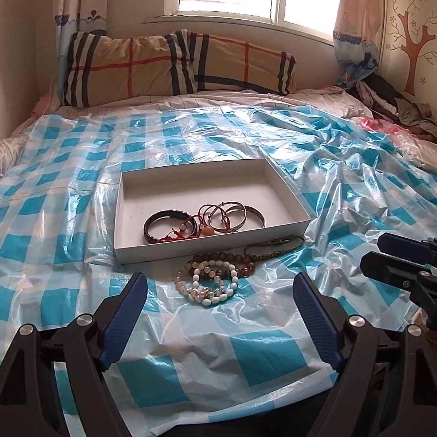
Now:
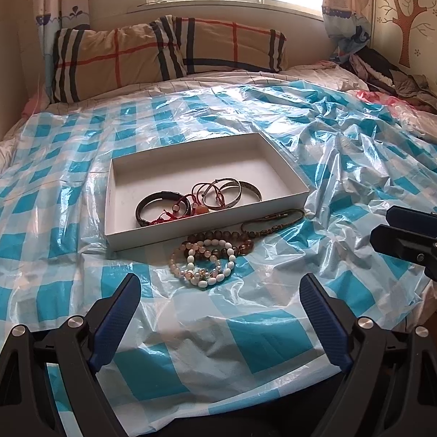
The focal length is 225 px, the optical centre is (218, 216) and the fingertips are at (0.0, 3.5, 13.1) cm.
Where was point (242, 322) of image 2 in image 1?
[243, 339]
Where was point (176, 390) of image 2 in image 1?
[178, 399]
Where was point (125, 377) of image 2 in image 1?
[129, 385]
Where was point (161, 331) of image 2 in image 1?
[168, 344]
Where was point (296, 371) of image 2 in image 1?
[290, 386]
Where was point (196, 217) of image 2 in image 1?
[203, 238]
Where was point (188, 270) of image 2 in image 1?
[193, 288]
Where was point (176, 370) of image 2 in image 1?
[179, 381]
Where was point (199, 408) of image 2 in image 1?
[199, 416]
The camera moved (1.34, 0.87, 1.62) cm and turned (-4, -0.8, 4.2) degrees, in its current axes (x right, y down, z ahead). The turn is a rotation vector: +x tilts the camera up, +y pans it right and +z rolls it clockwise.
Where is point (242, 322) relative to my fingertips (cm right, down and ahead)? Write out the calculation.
In image 1: (243, 339)
Lens distortion: too large to triangulate
Depth by eye ≈ 17.3 cm
Right of the camera ≈ 2.0 cm
Down from the camera ≈ 8.9 cm
From the fingertips = (right, down, depth) − fingertips = (2.0, 8.9, 17.3) − (0.0, 3.5, 13.1) = (2.0, 5.4, 4.2) cm
If I closed now, would that point be between the fingertips? no
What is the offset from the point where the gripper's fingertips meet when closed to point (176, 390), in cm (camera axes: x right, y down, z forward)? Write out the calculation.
In image 1: (178, 399)
Lens distortion: too large to triangulate
Depth by eye ≈ 14.7 cm
Right of the camera ≈ -3.6 cm
Down from the camera ≈ 14.9 cm
From the fingertips = (right, down, depth) − fingertips = (-3.6, 14.9, 14.7) − (0.0, 3.5, 13.1) = (-3.6, 11.4, 1.6) cm
If I closed now, would that point be between the fingertips? no
